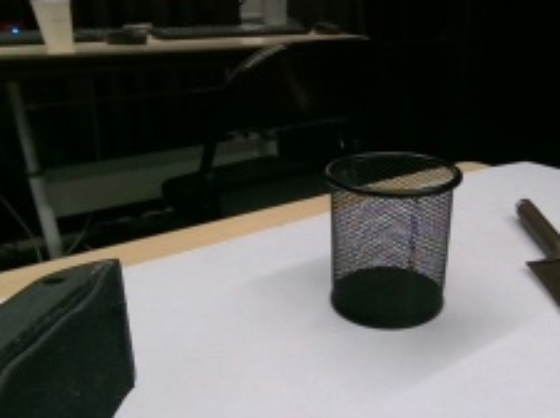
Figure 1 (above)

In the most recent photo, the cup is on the right.
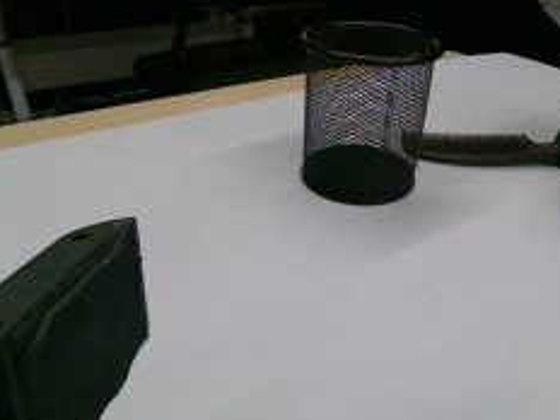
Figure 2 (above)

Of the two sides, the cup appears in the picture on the right.
